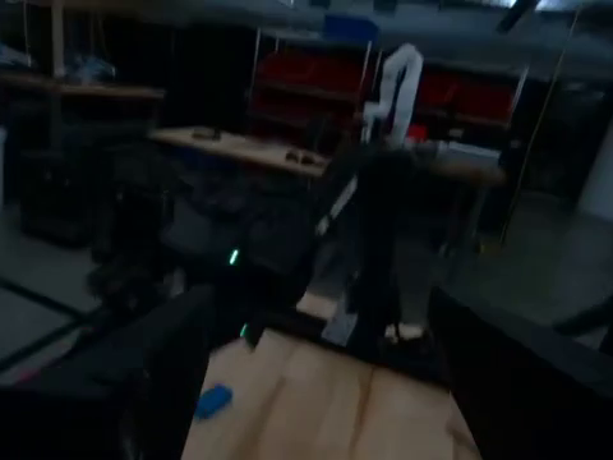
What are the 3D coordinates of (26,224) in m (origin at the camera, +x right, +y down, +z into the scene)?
(-1.974, -0.040, 2.804)

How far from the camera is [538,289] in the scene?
11.082 ft

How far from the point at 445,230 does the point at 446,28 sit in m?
2.31

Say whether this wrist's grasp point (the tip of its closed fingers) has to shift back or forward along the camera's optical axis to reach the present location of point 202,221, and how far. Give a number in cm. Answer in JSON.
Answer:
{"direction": "forward", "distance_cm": 24.2}

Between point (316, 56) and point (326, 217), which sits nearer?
point (326, 217)

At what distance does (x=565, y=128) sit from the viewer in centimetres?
464.9

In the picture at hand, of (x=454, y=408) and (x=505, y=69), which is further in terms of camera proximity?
(x=505, y=69)

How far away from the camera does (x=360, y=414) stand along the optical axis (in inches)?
25.02

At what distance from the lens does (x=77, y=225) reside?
2.75 m

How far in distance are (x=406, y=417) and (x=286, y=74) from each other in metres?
3.98

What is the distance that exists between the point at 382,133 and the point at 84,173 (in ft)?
6.49

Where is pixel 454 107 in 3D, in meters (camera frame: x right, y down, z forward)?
(1.439, -1.194, 4.112)

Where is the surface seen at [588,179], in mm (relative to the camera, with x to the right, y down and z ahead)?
(3147, -563, 4730)

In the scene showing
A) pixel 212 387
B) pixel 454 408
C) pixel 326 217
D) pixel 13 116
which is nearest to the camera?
pixel 326 217

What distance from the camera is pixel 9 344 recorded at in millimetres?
1786

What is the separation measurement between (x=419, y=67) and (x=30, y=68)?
10.561 ft

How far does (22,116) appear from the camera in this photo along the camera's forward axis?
3171mm

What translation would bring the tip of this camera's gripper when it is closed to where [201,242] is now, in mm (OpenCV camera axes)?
(-91, -10, 221)

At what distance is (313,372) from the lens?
0.71 metres

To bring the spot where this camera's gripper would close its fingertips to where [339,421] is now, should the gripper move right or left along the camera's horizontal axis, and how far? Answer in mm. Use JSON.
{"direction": "right", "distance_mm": 43}

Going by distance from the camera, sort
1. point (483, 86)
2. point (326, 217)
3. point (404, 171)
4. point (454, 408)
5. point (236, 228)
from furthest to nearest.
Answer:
point (483, 86)
point (454, 408)
point (404, 171)
point (326, 217)
point (236, 228)

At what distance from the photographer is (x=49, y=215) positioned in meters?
2.81

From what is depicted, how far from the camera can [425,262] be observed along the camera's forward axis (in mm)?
3417

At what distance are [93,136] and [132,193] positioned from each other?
4.094 ft

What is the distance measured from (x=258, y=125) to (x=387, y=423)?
3.95 m

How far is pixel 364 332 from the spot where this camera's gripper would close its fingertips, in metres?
0.72

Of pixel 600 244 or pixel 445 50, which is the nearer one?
pixel 445 50
